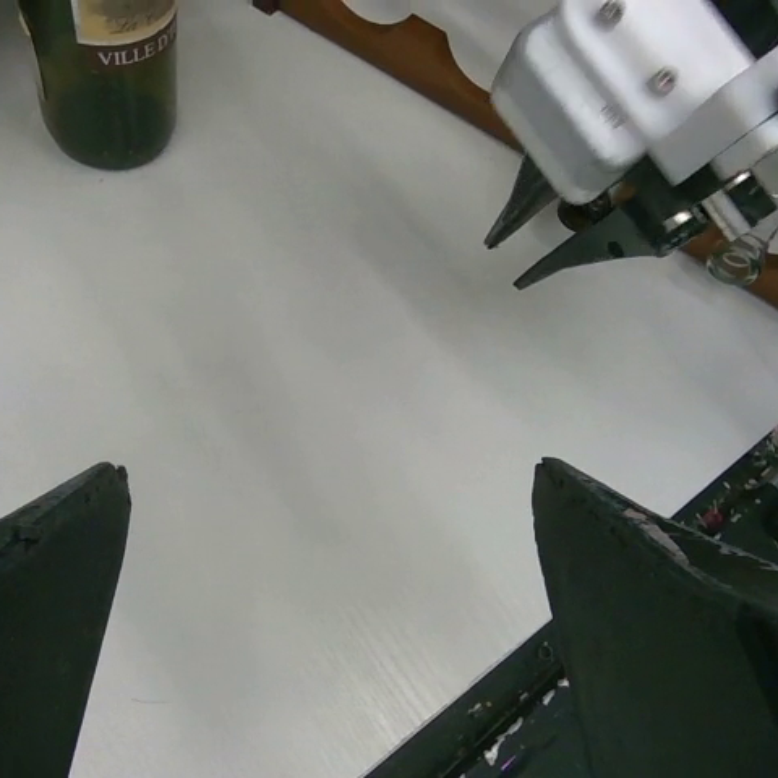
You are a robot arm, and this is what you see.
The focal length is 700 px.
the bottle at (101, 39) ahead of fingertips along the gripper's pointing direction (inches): 10
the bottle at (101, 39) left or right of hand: left
